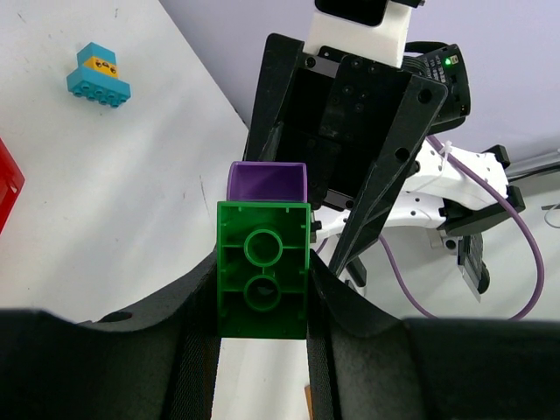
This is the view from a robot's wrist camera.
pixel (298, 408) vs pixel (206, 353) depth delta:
54.8 centimeters
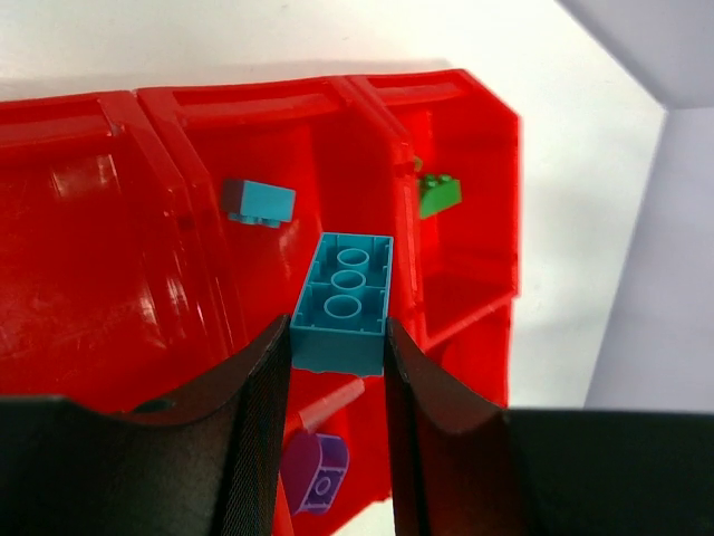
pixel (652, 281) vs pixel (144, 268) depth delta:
49.3 centimeters
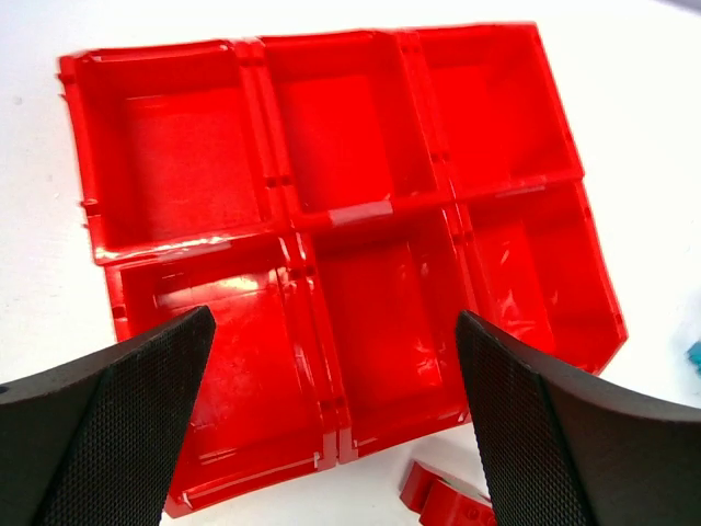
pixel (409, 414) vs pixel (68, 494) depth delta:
26.3 centimeters
